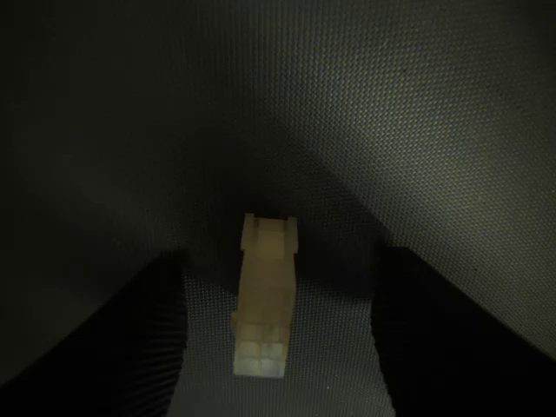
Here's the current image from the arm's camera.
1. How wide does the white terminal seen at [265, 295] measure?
1.1 cm.
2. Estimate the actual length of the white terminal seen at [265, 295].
3.5 cm.
